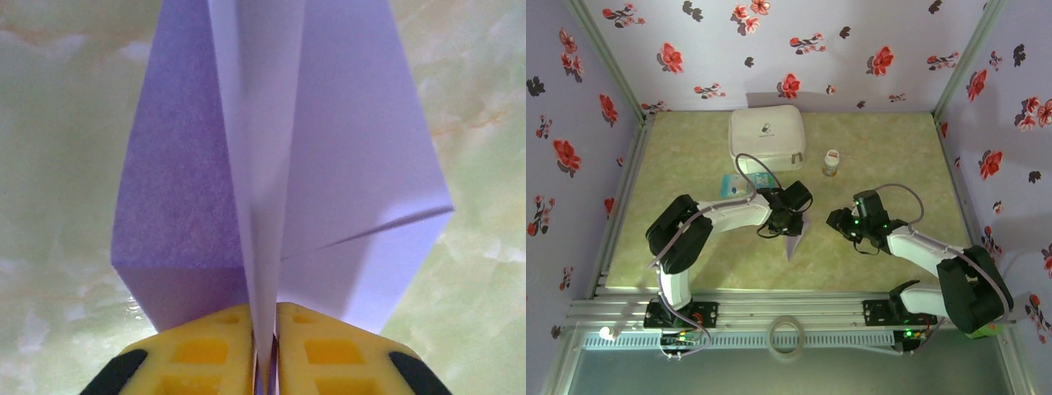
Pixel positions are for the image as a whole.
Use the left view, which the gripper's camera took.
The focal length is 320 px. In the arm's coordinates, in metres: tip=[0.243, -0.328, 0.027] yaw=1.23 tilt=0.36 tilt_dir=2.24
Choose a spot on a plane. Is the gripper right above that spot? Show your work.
Plane: pixel (345, 164)
Going straight down, the gripper lands at: (258, 277)
Error right in the image ≈ 0.023 m
Error up in the image ≈ 0.039 m
Image right, in the arm's axes = (cos(yaw), sin(yaw)) = (cos(1.23), sin(1.23)) = (0.334, 0.942)
Image up, in the arm's axes = (-sin(yaw), cos(yaw)) = (-0.942, 0.334)
Move = error right · image right + error up · image up = 0.023 · (0.334, 0.942) + 0.039 · (-0.942, 0.334) = (-0.029, 0.035) m
New position = tip + move = (0.243, -0.328) + (-0.029, 0.035) = (0.214, -0.293) m
Distance to move = √((-0.029)² + 0.035²) = 0.045 m
Lined up (within 0.02 m)? 0.045 ≥ 0.02, so no
